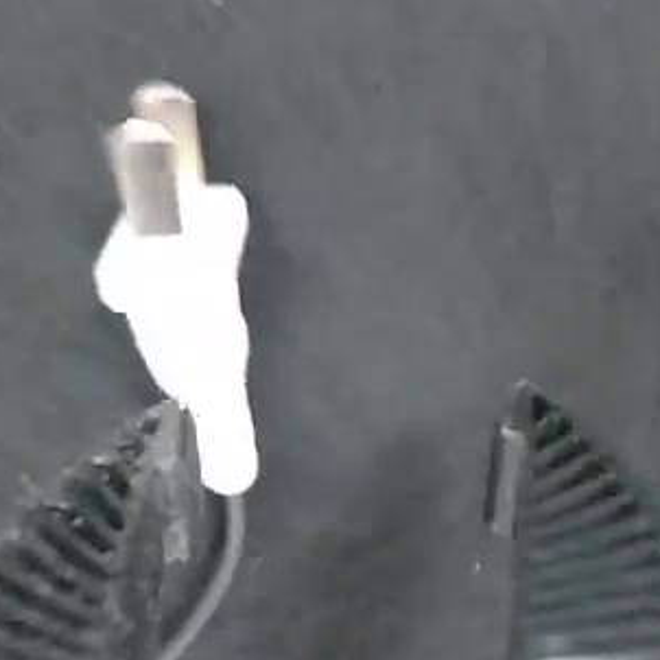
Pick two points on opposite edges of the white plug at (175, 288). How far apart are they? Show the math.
Actual size: about 1.7 cm
Opposite edges: (99, 291), (237, 286)
Apparent size = sqrt((237 - 99)^2 + (291 - 286)^2) = 138 px
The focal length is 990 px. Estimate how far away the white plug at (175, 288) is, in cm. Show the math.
Depth = focal length * actual size / apparent size = 990 * 1.7 / 138 = 12.2 cm
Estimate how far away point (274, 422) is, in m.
0.139
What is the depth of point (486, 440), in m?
0.148
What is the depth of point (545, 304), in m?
0.143
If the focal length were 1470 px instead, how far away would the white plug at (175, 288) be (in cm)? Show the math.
Depth = focal length * actual size / apparent size = 1470 * 1.7 / 138 = 18.1 cm
